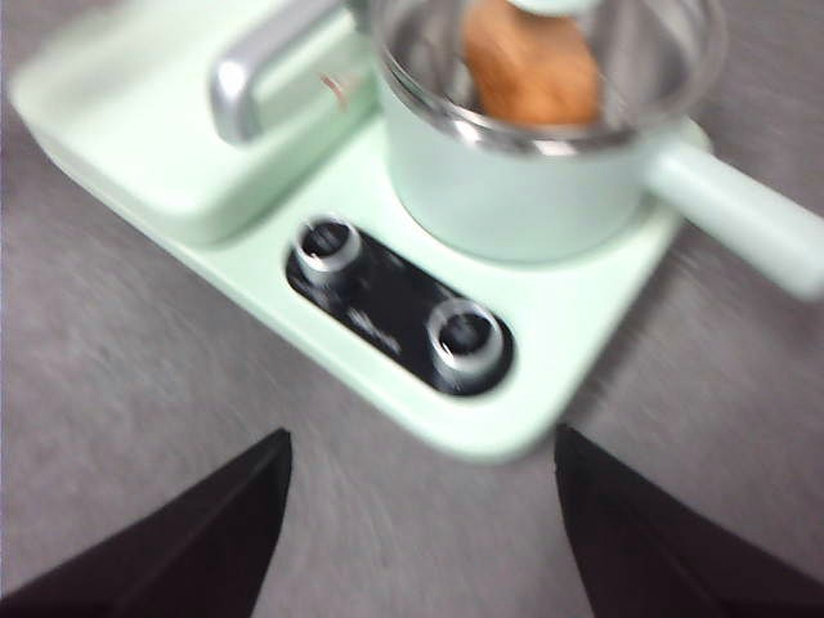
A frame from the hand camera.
Prompt: If the orange-brown potato and the lid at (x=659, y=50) swapped places, would the orange-brown potato end up farther right in the picture?
Response: yes

Prompt: Rotate the picture so its right edge becomes the top. Is the lid now above or below the orange-brown potato?
Response: above

